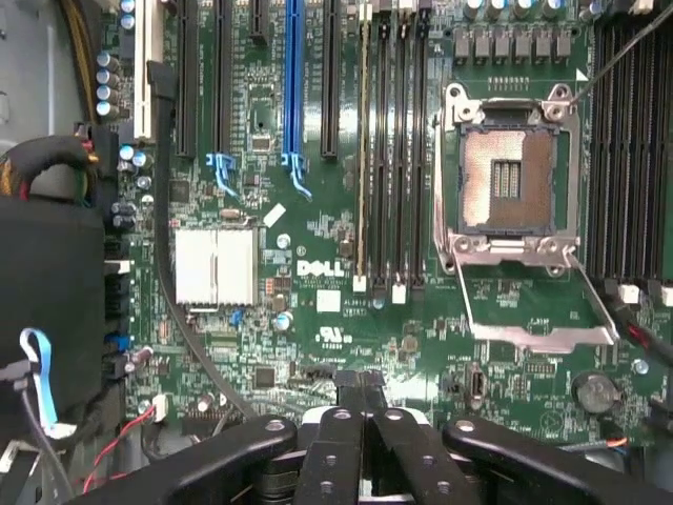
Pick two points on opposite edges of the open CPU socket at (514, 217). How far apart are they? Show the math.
True size ≈ 7.9 cm
Opposite edges: (433, 232), (578, 206)
Apparent size = √((578 − 433)² + (232 − 206)²) = 147 px
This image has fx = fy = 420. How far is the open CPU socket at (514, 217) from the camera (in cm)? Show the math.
Distance from the camera = focal length × true size ÷ apparent size = 420 × 7.9 ÷ 147 = 22.6 cm
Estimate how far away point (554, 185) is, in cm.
22.2
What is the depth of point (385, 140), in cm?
22.7
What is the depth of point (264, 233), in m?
0.237
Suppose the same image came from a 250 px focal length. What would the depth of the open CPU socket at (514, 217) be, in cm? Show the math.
Distance from the camera = focal length × true size ÷ apparent size = 250 × 7.9 ÷ 147 = 13.4 cm
